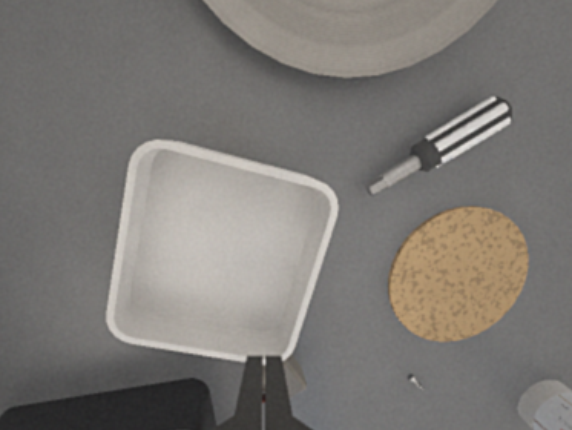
**Question:** Straight-line distance, the coaster seen at 457,274 to the screwdriver seen at 447,142?
a) 164 millimeters b) 97 millimeters c) 279 millimeters d) 474 millimeters
**Answer:** b

**Question:** What distance separates the coaster seen at 457,274 from the camera?
a) 116 millimeters b) 239 millimeters
**Answer:** b

**Question:** How far is the surface at 522,185 from where the picture was taken?
a) 110 millimeters b) 236 millimeters c) 52 millimeters
**Answer:** b

**Question:** How far is the screwdriver seen at 447,142 from me, looking through this camera?
a) 200 millimeters b) 111 millimeters
**Answer:** a

